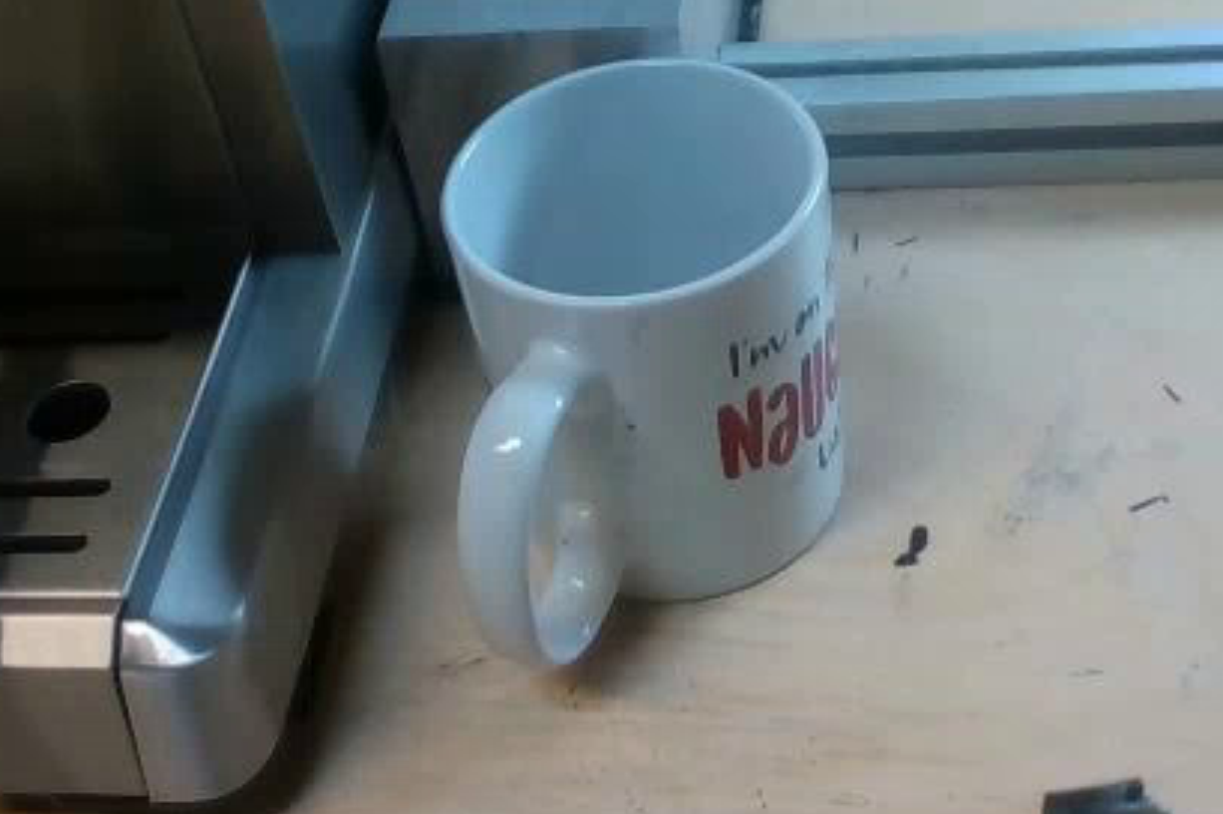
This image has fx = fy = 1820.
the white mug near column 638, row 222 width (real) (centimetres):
7.6
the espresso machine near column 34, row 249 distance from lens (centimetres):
45.1
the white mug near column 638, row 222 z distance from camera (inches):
16.8
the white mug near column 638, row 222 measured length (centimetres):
11.9
